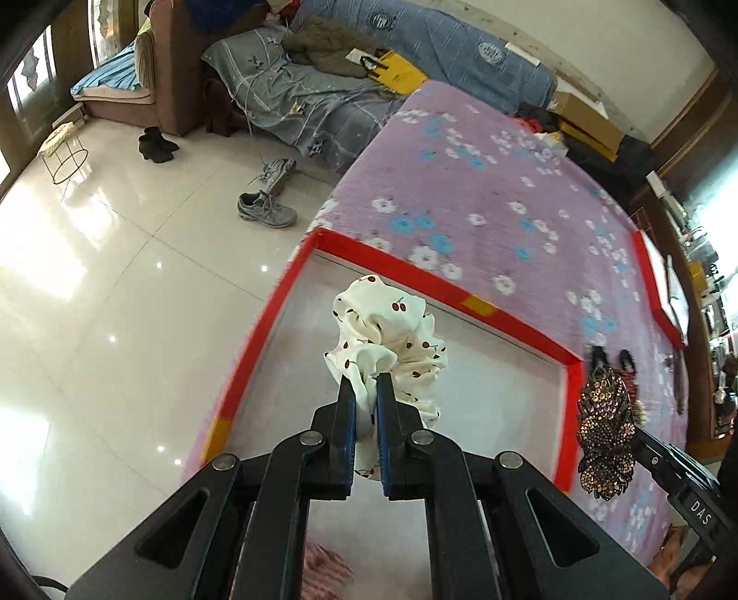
<question>Hey, which is nearer the camera, the point at (304,272) or the point at (449,277)?</question>
<answer>the point at (304,272)</answer>
<question>Say how far the point at (402,304) is from the point at (536,217).</question>
<answer>roughly 30.6cm</answer>
<question>The point at (536,217) — depth?</question>
<answer>roughly 31.7cm</answer>
